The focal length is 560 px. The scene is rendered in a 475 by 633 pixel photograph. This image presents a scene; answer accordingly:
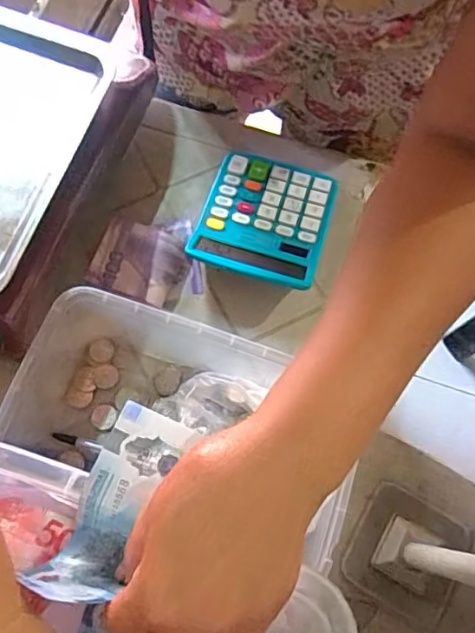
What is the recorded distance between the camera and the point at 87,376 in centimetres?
49.2

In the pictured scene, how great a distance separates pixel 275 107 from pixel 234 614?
451 millimetres

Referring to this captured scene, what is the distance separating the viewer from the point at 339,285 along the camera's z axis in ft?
1.037

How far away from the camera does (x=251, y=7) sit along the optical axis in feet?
1.129

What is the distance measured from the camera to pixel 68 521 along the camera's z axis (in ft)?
1.106

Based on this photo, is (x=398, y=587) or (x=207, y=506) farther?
(x=398, y=587)

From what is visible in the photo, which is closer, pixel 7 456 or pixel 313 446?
pixel 313 446

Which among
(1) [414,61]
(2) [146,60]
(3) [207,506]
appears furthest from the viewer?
(2) [146,60]

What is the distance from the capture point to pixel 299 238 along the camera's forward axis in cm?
52.1

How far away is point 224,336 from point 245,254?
103mm

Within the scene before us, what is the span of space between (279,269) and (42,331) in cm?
20.8

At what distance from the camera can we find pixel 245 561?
0.255 m

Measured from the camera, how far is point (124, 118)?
0.529 meters

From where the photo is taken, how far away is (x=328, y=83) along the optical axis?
49.1cm

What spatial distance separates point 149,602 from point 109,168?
0.393m

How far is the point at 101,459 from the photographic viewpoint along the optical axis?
0.307 metres

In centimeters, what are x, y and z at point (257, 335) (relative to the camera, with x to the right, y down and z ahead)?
(1.8, 1.7, 52.1)

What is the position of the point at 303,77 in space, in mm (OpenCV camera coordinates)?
(58, -209, 488)

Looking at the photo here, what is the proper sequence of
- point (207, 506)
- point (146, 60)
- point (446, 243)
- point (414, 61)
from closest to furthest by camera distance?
1. point (207, 506)
2. point (446, 243)
3. point (414, 61)
4. point (146, 60)

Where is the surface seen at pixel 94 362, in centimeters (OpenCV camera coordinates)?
(-12.8, 4.1, 49.7)

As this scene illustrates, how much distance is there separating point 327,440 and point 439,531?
0.935m

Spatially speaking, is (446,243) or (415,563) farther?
(415,563)

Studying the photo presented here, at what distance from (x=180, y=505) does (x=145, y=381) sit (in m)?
0.249
